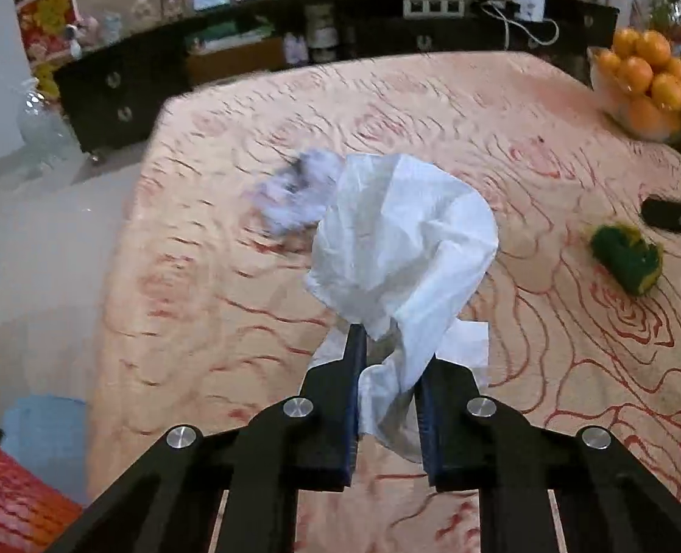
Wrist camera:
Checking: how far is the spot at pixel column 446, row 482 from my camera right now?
66 millimeters

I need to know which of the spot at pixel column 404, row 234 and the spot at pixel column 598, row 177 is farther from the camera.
the spot at pixel column 598, row 177

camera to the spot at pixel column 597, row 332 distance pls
197 millimeters

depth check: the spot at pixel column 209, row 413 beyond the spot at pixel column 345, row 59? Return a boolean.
false

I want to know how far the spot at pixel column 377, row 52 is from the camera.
1122 millimeters

